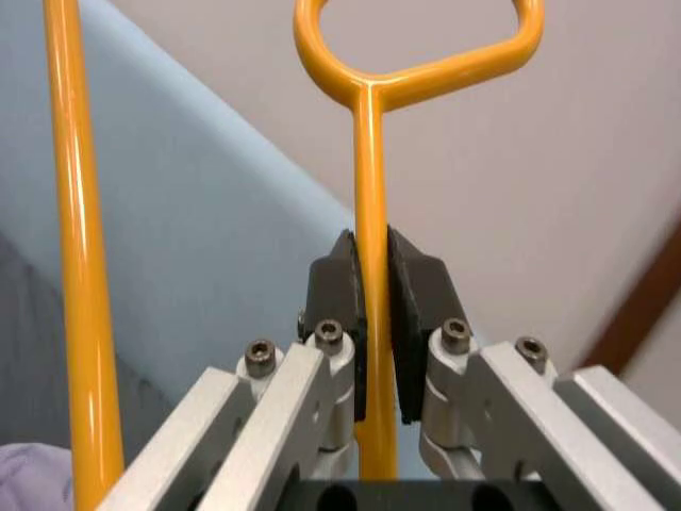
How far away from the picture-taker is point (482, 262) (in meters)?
0.62

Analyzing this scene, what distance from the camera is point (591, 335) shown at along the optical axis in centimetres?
57.9

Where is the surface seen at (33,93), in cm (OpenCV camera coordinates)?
(-60.0, -24.2, 67.6)

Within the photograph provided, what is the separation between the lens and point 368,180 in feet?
0.44

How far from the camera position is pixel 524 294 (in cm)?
61.0

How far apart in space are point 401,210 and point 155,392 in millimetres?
525

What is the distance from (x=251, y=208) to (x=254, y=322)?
0.15 meters

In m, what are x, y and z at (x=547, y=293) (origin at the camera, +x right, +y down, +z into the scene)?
(0.366, 0.048, 0.598)

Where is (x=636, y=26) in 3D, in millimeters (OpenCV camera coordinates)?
(459, -265, 526)

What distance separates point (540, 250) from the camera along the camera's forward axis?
0.60m

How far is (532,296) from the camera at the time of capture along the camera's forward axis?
60.9 centimetres

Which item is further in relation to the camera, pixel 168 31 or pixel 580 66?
pixel 168 31

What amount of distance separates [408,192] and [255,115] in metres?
0.37

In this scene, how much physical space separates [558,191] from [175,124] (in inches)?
26.38

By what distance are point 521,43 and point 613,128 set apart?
53.3cm

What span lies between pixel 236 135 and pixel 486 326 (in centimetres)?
51.5

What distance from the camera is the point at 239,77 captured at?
0.78m

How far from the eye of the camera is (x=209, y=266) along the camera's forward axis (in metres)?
0.61

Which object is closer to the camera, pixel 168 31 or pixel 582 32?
pixel 582 32

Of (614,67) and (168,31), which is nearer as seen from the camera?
(614,67)

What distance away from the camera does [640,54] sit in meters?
0.53
